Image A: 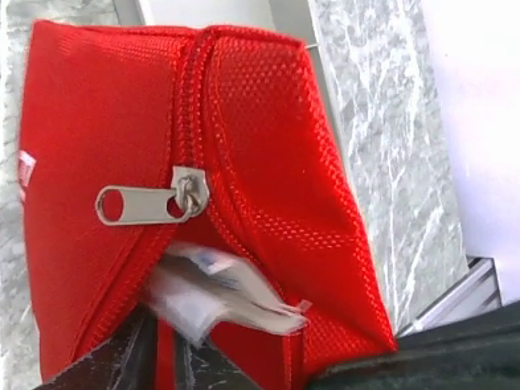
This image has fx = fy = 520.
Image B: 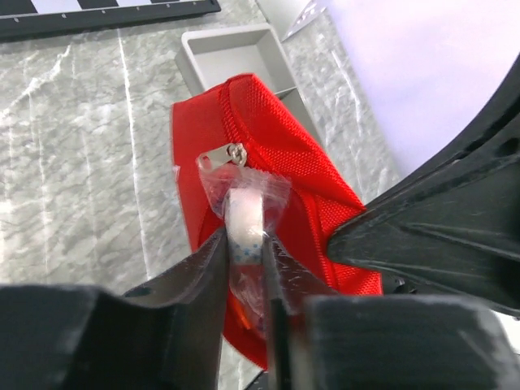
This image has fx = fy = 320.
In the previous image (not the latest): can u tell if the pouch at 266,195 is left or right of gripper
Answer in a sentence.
To line up with the pouch at 266,195, the gripper must shift right.
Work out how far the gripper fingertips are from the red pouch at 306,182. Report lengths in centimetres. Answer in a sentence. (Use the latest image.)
From the fingertips, the distance to the red pouch at 306,182 comes to 3.9cm.
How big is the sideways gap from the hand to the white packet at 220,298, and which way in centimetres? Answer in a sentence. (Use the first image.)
Seen from the wrist camera, the white packet at 220,298 is offset from the fingertips by 1.4cm to the right.
